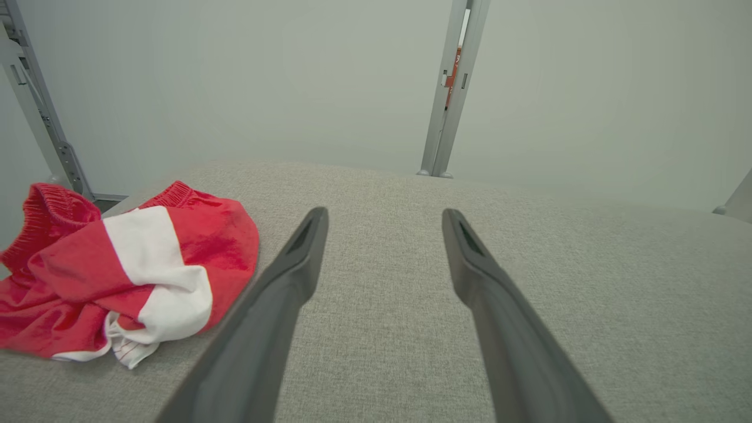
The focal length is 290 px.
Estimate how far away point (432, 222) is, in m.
0.336
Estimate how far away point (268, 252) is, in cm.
27.0
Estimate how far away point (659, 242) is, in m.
0.355
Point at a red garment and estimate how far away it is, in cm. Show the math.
Location: (126, 281)
Opposite edges: (129, 212), (129, 367)
Size in pixels = 367 - 212 = 155 px
Actual size ~ 10.1 cm
Distance = focal length * actual size / size in pixels = 290 * 10.1 / 155 = 18.9 cm
